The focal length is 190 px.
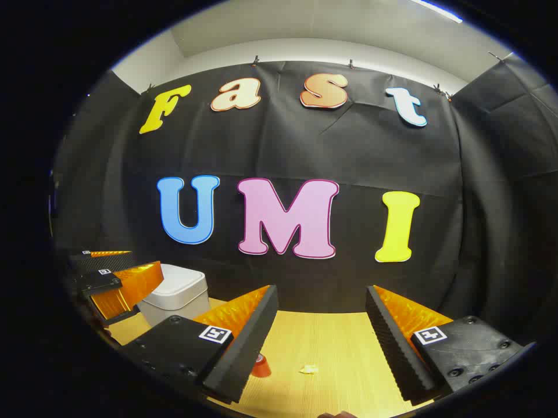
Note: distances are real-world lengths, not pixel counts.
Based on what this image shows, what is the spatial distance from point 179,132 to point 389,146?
0.928m

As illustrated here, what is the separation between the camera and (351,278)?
2.169 feet

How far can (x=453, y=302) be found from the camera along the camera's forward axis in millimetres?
533

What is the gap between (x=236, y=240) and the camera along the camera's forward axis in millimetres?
765

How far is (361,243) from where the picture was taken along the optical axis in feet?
2.148

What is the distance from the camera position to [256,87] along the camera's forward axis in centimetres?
74.1

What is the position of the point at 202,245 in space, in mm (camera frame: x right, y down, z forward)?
(-328, 170, 734)

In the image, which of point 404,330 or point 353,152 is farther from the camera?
point 353,152

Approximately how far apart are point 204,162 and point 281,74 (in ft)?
2.064

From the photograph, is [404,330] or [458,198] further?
[458,198]

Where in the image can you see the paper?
[308,368]

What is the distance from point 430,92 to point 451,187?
66.7 cm

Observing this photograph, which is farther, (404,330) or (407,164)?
(407,164)

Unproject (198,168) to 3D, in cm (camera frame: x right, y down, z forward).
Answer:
(-35.2, -19.4, 74.1)

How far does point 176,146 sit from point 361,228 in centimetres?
88.1

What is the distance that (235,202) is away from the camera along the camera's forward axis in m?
0.765

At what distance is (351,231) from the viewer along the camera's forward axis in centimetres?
66.2

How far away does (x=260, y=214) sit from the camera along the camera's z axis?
726 millimetres
